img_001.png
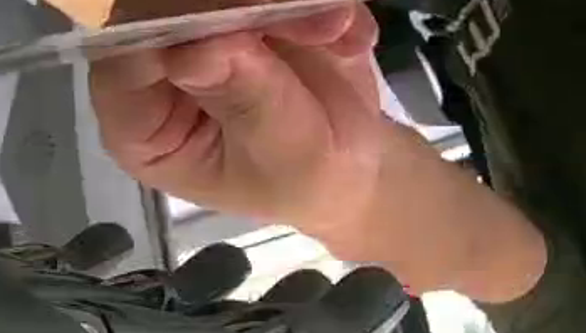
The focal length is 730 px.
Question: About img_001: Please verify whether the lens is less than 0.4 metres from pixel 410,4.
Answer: No.

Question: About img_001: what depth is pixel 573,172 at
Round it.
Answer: 0.72 metres.

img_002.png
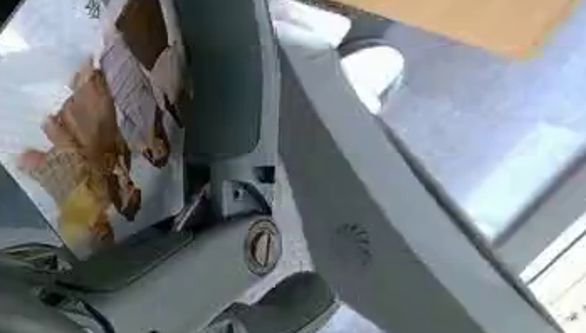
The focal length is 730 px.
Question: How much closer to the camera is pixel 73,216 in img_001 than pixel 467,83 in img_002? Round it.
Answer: 0.88 metres.

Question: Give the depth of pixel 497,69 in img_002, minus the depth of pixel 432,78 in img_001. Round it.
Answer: 1.17 metres.

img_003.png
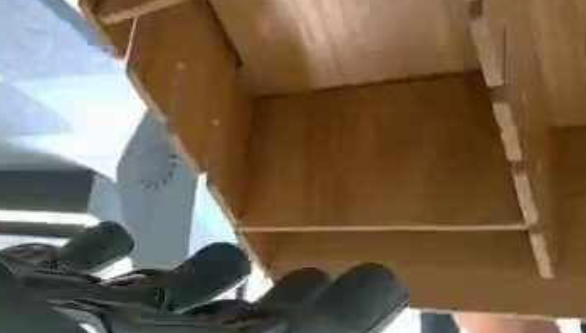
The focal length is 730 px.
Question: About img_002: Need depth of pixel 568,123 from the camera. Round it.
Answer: 2.75 metres.

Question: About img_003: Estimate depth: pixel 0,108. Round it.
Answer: 2.40 metres.

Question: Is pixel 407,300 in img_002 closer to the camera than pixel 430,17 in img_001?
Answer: No.

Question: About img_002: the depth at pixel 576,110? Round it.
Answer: 2.70 metres.

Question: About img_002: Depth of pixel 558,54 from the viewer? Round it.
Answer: 2.30 metres.

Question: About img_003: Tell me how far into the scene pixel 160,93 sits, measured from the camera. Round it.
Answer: 0.22 metres.

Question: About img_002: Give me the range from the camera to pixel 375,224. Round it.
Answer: 1.27 metres.

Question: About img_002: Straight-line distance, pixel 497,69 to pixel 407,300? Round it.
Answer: 1.15 metres.

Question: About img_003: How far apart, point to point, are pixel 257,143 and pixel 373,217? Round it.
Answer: 0.06 metres.

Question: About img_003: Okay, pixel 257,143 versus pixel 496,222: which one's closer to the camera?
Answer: Pixel 496,222.

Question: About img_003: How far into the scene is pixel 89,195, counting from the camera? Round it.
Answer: 2.92 metres.

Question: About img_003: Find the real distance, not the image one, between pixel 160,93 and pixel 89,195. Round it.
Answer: 2.82 metres.

